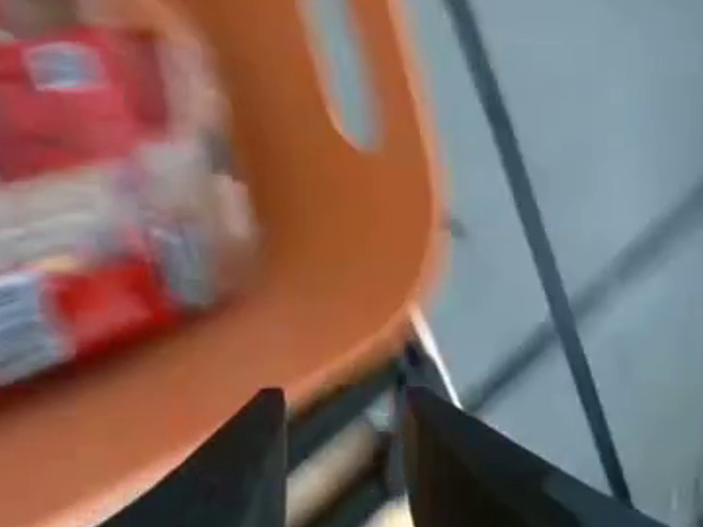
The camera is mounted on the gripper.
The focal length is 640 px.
Of the gripper's left or right sides in the wrist camera view, which one has the barcode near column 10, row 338?
left
If the photo were mistakenly rotated 180 degrees and then flipped top-to-bottom, which side of centre would the barcode be on, right or left?
right
